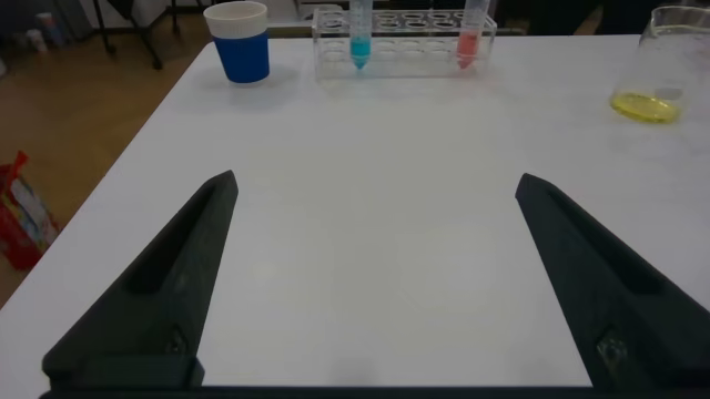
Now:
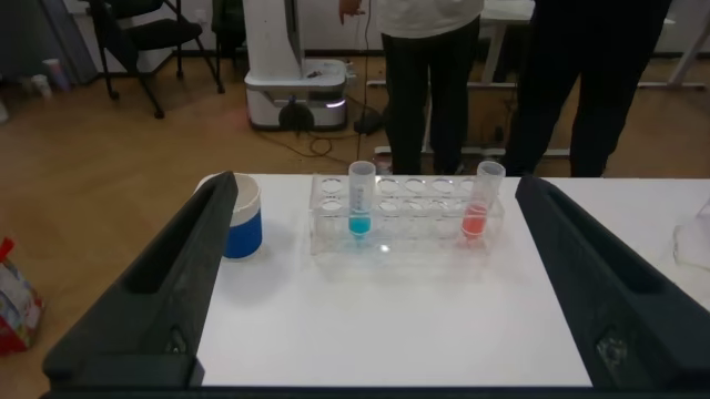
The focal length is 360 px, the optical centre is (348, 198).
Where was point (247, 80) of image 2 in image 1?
hidden
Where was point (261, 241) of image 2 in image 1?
[268, 73]
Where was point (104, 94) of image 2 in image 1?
[101, 49]
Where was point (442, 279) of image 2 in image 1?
[438, 94]
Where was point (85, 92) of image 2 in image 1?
[82, 48]
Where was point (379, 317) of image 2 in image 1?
[381, 116]
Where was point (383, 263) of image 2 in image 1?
[383, 86]
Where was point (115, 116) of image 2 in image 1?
[114, 68]
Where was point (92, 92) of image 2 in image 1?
[89, 48]
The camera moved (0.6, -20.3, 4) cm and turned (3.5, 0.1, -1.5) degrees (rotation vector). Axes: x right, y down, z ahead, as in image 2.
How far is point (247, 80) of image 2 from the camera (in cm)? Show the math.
In image 1: hidden, so can't triangulate
Depth ≈ 198.5 cm
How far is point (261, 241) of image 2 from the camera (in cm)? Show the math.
In image 1: (268, 73)
Lens distortion: small
With the camera's turn undone = (268, 73) rotated by (-3.5, -0.1, 1.5) degrees = (272, 95)
Disparity in y = 95 − 241 = -146 px
Pixels from centre = 95 − 198 = -103 px
Depth = (focal length × move down − pixels from centre × move ahead) ÷ disparity = (360 × (-20.3) − (-103) × 4) ÷ (-146) = (-7308 − (-412)) ÷ (-146) = -6896 ÷ (-146) = 47.2 cm
